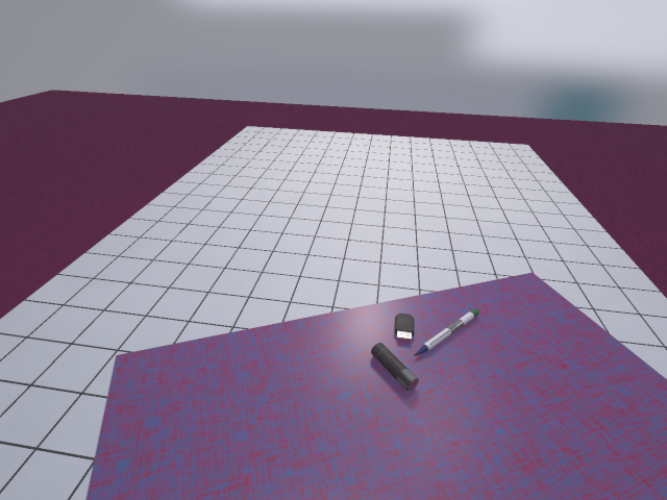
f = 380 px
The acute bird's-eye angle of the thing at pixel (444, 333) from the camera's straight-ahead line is 50 degrees.
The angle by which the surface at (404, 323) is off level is 0 degrees.
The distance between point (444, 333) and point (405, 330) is 3.9 centimetres.
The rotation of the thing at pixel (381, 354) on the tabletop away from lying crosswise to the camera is 56 degrees.
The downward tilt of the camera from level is 33 degrees.
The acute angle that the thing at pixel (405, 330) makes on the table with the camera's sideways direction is 80 degrees.
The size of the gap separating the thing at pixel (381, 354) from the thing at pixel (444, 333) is 1.9 centimetres.
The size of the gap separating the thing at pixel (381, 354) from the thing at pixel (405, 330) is 2.1 centimetres.
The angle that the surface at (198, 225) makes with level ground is 0 degrees.
